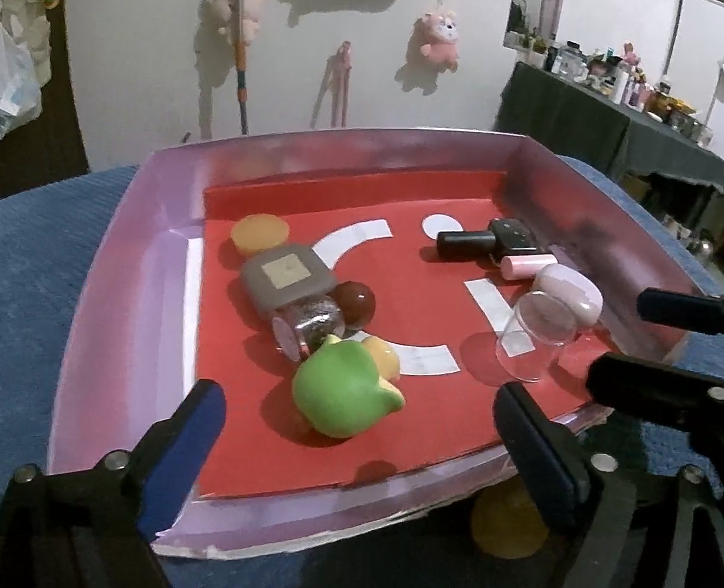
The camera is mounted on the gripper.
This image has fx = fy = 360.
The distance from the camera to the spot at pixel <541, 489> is 74 mm.
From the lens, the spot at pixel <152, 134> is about 1162 mm away.
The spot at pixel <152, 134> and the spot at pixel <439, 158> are 1353 mm apart.
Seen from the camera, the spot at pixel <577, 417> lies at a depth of 163 mm.
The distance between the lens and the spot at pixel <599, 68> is 1176 mm.
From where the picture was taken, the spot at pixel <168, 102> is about 1093 mm away.
